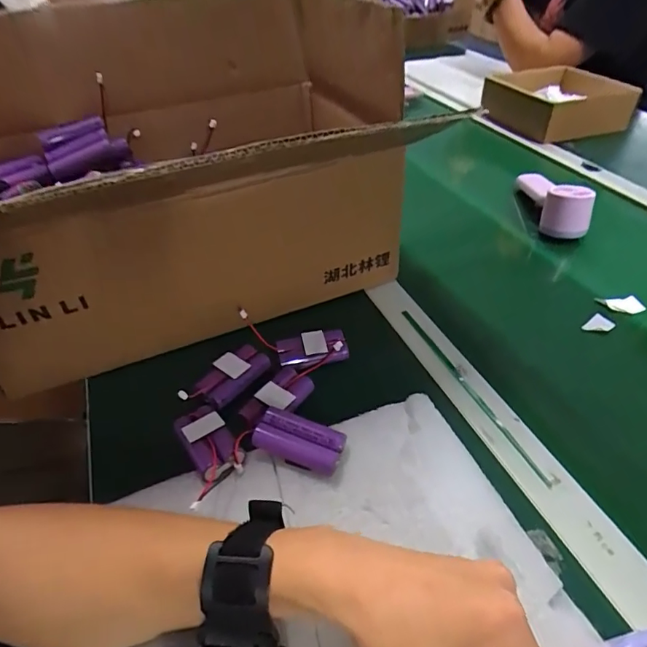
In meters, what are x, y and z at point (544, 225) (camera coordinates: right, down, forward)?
(0.291, -0.129, 0.635)

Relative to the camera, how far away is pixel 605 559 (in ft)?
1.05

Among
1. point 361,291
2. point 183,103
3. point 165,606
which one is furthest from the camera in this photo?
point 183,103

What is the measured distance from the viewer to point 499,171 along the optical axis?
1114 millimetres

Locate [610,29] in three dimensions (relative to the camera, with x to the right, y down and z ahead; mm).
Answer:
(630, -644, 1056)

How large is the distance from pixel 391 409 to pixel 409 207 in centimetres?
43.1

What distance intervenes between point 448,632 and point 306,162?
337mm

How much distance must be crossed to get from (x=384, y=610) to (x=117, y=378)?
326 mm

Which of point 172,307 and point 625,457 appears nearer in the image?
point 172,307

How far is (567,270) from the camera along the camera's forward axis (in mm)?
656

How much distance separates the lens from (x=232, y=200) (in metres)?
0.40

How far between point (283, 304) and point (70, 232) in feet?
0.70

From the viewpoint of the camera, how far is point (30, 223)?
0.34 meters

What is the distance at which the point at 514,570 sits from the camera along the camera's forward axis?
305 mm

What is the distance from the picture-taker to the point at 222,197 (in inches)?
15.32

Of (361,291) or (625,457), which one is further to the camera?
(625,457)

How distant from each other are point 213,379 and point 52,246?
163 millimetres

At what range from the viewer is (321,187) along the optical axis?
0.44 meters

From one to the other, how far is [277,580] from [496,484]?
184 mm

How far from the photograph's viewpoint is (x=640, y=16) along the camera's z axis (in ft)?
3.38

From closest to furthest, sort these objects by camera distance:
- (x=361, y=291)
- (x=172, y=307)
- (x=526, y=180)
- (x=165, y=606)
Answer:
(x=165, y=606) < (x=172, y=307) < (x=361, y=291) < (x=526, y=180)

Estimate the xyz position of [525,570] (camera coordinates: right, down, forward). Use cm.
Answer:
(12.8, 15.7, 30.6)

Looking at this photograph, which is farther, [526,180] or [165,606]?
[526,180]
